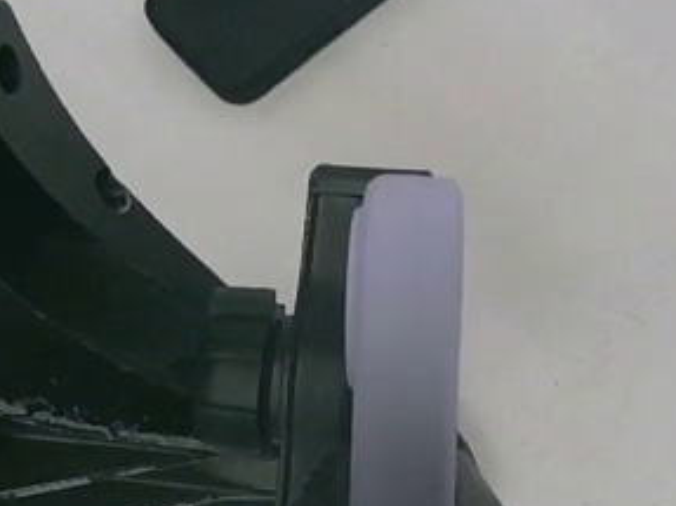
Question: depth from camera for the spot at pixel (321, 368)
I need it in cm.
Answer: 18.0 centimetres or so.

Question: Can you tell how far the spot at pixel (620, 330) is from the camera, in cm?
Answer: Looks like 37.0 centimetres.

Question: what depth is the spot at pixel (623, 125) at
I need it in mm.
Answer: Close to 406 millimetres.

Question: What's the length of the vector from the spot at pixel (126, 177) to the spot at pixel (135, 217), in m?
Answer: 0.238 metres

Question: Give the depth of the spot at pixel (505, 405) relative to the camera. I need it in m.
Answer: It's roughly 0.363 metres from the lens.

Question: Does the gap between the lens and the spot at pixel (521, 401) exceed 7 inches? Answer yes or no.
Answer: yes

